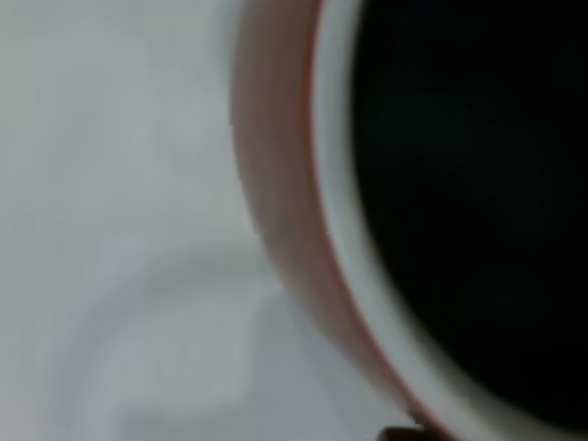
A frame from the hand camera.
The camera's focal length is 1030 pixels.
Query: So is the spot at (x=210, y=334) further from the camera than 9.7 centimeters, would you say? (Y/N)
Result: Y
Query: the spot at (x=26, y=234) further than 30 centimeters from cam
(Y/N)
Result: N
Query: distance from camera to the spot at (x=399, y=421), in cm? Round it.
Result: 20 centimeters
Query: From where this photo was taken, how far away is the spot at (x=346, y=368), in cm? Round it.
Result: 19 centimeters
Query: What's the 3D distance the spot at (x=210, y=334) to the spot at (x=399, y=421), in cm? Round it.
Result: 4 centimeters
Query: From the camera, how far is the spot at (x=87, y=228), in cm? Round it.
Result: 19 centimeters
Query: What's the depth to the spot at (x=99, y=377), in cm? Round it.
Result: 19 centimeters
